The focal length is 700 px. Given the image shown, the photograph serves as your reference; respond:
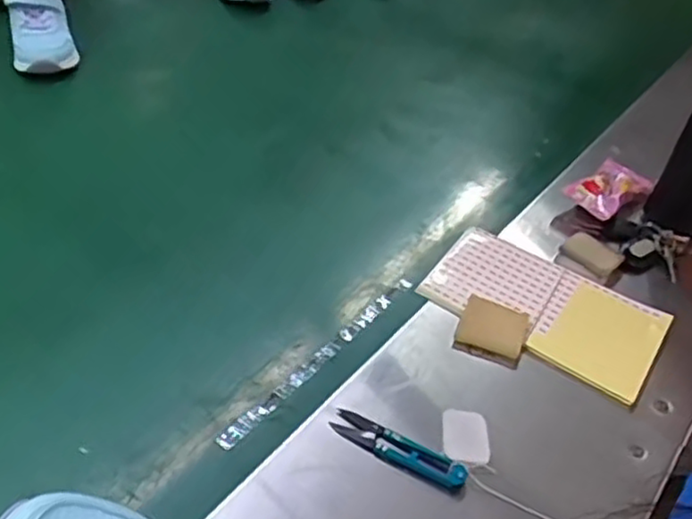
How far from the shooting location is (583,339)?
24.64 inches

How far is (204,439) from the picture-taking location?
1.777 ft

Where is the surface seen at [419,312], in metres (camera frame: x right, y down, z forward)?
(0.067, 0.048, 0.636)

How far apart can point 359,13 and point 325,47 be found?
146 millimetres

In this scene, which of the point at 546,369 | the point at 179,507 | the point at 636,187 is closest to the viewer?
the point at 179,507

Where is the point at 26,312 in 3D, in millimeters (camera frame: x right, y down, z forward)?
(-292, 48, 640)

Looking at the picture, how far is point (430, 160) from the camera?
0.848 metres

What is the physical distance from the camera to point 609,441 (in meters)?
0.557

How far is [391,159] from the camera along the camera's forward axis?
0.846m

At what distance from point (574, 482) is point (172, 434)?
0.310 metres

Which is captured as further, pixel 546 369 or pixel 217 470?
pixel 546 369

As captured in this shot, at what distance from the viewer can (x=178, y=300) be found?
2.242 ft

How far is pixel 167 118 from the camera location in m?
0.853

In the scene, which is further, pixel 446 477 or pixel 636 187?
pixel 636 187

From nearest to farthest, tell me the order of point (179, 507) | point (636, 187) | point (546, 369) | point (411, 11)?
point (179, 507), point (546, 369), point (636, 187), point (411, 11)

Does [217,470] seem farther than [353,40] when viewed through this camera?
No

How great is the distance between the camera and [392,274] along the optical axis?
27.73 inches

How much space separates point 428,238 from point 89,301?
348 mm

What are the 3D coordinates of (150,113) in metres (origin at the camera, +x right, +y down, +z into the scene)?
(-0.236, -0.177, 0.852)

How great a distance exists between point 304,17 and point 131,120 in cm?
38.5

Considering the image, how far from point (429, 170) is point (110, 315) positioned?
0.402 meters

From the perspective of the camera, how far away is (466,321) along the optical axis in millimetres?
620

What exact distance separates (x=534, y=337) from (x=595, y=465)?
12.4 centimetres
